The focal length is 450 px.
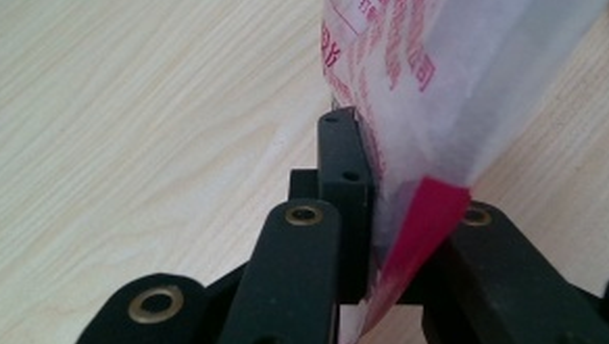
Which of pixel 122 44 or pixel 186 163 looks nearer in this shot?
pixel 186 163

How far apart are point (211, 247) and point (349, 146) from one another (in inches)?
3.95

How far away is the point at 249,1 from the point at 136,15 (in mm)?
80

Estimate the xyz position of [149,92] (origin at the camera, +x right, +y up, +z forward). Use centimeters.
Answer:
(-8.0, 4.1, 23.8)

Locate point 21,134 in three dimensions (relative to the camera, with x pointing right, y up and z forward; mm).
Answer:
(-157, 21, 260)

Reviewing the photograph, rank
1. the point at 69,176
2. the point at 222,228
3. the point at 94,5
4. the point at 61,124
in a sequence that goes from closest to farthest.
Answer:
the point at 222,228
the point at 69,176
the point at 61,124
the point at 94,5

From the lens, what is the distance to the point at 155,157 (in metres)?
0.21

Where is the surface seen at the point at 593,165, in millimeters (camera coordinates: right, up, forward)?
(93, 2, 140)

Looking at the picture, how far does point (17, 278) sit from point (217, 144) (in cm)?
10.5

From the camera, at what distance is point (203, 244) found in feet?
0.59

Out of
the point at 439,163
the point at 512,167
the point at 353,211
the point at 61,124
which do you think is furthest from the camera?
the point at 61,124

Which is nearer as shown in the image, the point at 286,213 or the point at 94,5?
the point at 286,213

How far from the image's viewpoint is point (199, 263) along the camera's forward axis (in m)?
0.18

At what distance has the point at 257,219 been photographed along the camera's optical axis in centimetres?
17.7

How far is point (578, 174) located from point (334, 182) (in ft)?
0.33

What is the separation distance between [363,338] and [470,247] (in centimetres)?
8.3

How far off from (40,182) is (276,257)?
0.687ft

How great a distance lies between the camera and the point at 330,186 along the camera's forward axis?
0.276 feet

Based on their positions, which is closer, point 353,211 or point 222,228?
point 353,211

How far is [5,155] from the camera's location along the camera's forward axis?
256mm

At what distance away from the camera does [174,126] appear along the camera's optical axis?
0.717 feet

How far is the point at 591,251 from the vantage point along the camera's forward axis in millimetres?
129

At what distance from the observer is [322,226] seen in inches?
2.93
